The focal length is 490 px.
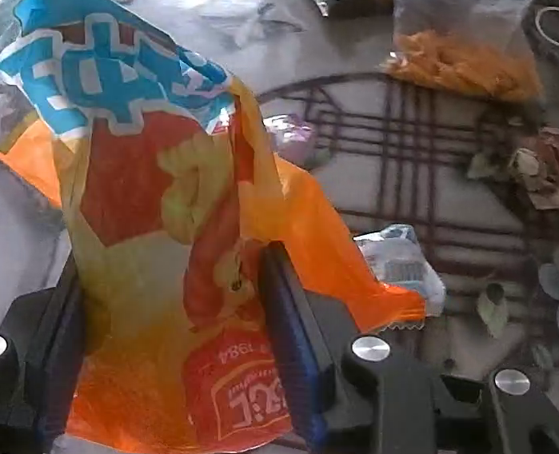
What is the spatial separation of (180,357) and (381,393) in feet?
0.169

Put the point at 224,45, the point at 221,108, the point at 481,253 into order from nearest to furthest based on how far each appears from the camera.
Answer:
the point at 221,108 → the point at 481,253 → the point at 224,45

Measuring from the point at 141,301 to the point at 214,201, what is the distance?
0.026 meters

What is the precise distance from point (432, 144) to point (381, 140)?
48 millimetres

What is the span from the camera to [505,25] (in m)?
0.405

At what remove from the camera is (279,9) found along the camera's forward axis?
0.564 meters

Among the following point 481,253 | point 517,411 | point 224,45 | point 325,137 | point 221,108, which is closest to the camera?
point 517,411

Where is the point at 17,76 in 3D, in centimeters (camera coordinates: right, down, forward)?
(-5.0, -2.8, 8.2)

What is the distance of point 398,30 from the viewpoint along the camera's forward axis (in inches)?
18.12

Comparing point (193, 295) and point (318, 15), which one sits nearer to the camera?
point (193, 295)

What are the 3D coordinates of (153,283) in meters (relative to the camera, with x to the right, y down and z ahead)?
(-0.025, 0.012, 0.098)

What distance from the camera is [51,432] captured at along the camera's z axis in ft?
0.234

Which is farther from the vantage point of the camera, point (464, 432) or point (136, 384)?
point (136, 384)

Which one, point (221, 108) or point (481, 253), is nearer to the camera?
point (221, 108)

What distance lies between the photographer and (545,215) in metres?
0.380

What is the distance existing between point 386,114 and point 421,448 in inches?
16.52

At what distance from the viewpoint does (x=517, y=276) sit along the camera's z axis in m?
0.352

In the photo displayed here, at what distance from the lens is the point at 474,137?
43.1cm

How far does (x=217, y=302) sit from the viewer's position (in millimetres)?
107

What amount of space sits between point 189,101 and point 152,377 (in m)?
0.064

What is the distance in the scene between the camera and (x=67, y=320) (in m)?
0.088

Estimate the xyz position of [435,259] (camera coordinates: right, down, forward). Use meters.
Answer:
(0.120, 0.028, 0.366)

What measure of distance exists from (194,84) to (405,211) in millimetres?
316
